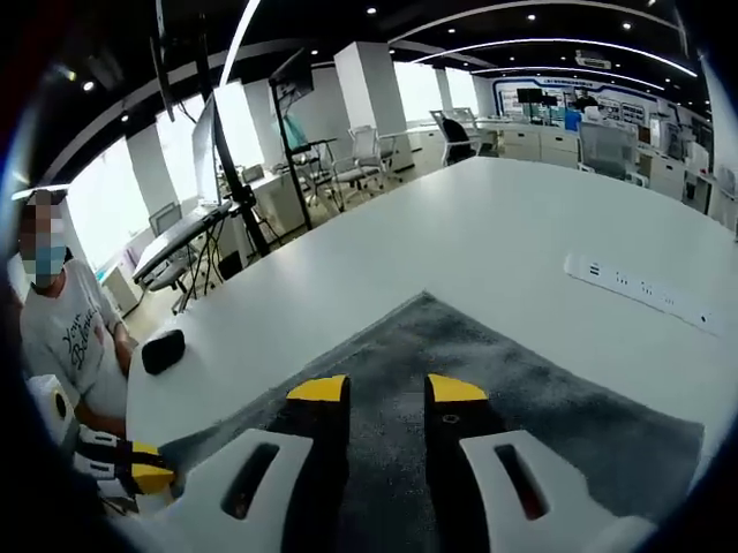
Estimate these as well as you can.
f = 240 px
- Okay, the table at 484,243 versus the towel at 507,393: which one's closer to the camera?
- the towel
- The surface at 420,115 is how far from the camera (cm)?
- approximately 447.0cm
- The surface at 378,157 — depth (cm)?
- approximately 279.7cm
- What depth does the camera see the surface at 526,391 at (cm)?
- approximately 14.2cm
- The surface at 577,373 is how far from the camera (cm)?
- approximately 13.5cm
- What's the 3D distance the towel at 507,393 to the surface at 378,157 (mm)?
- approximately 3042mm
